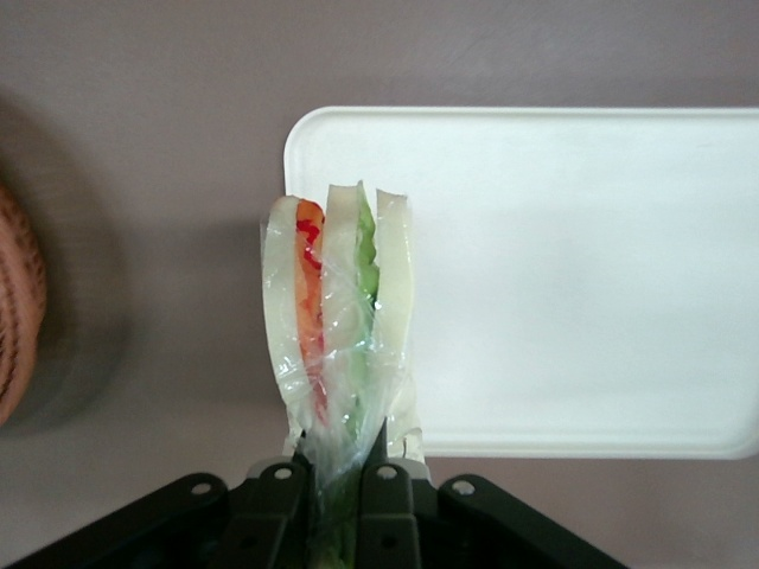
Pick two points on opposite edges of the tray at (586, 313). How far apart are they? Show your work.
Physical size ~ 26.9 cm
Edges: (521, 108), (521, 455)
Size in pixels = 455 - 108 = 347 px
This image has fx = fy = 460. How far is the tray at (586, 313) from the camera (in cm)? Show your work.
Distance from the camera = focal length * physical size / size in pixels = 460 * 26.9 / 347 = 35.7 cm
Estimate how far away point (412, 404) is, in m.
0.154
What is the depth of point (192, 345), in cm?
35.8
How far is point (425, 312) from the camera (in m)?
0.343
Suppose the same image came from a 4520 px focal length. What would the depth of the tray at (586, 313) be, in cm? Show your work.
Distance from the camera = focal length * physical size / size in pixels = 4520 * 26.9 / 347 = 350.4 cm
